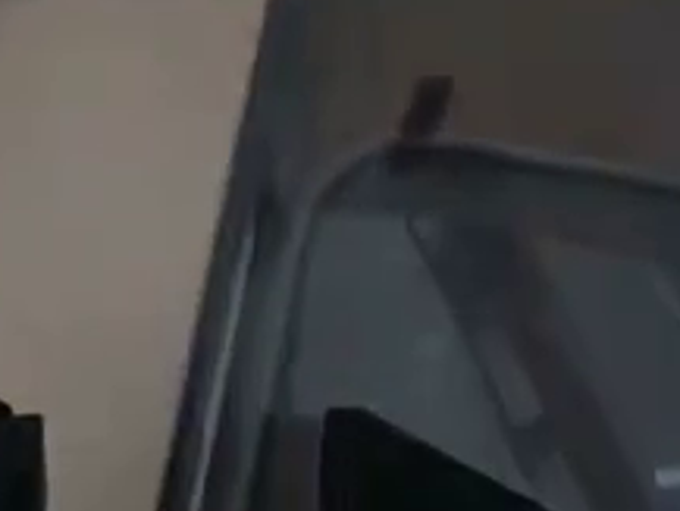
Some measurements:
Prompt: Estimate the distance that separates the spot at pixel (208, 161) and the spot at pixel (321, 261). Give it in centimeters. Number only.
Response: 2.7

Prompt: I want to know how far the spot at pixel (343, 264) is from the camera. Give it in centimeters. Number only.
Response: 18.0

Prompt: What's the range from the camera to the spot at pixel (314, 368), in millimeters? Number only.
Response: 176

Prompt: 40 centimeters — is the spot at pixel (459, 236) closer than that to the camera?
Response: yes

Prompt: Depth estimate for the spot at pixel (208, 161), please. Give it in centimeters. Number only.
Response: 18.3

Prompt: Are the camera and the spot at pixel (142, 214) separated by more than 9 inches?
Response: no

